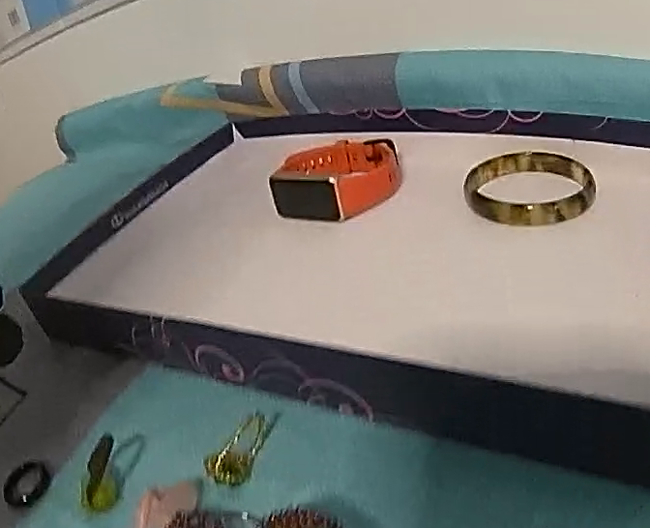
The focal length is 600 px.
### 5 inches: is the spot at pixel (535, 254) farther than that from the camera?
yes

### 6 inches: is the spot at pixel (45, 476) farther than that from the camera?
yes

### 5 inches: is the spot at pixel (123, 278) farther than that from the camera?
yes

